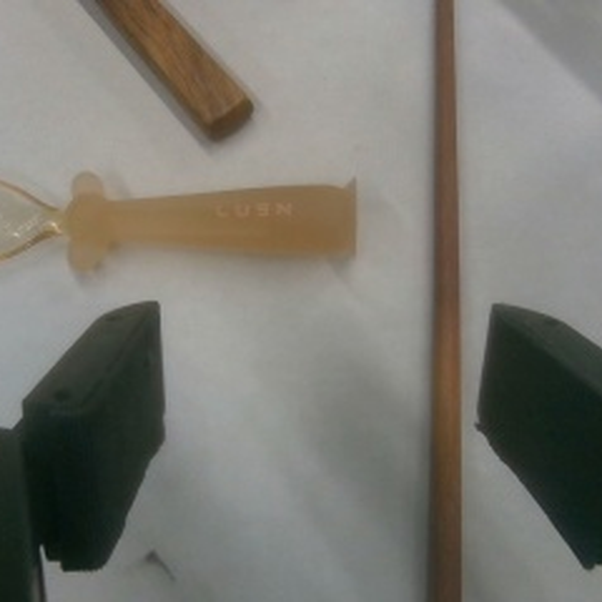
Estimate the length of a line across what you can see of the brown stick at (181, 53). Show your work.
Real size ≈ 1.5 cm
Endpoints: (157, 73), (196, 41)
Size in the image = √((196 - 157)² + (73 - 41)²) = 50 px
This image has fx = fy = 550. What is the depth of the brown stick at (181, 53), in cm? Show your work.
Distance = focal length · real size / size in the image = 550 · 1.5 / 50 = 16.5 cm
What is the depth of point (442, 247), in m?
0.147
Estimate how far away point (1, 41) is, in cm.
17.5
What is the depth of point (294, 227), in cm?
13.7
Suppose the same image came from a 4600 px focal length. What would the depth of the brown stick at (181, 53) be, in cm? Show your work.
Distance = focal length · real size / size in the image = 4600 · 1.5 / 50 = 138.0 cm
